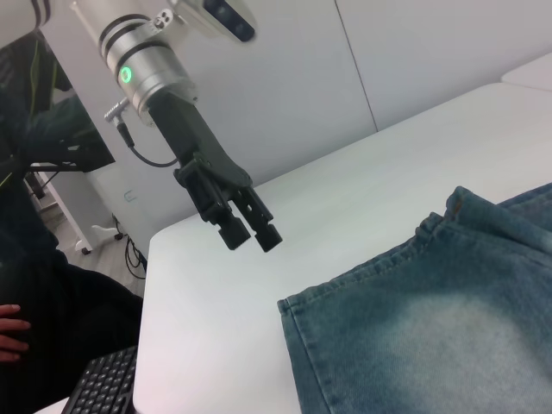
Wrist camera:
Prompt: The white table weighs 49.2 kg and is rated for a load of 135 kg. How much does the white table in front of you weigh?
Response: 49.2 kg

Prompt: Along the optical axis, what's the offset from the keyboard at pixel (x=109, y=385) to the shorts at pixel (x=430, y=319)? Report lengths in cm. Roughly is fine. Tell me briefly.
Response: Approximately -18 cm.

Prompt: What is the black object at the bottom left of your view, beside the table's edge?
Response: It is a keyboard.

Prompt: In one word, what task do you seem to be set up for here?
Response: Folding

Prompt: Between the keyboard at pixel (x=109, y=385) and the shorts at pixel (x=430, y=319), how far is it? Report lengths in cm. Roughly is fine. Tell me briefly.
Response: Somewhere around 37 cm.

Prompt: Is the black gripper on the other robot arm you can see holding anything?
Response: No, its jaws are empty, with a small gap between them.

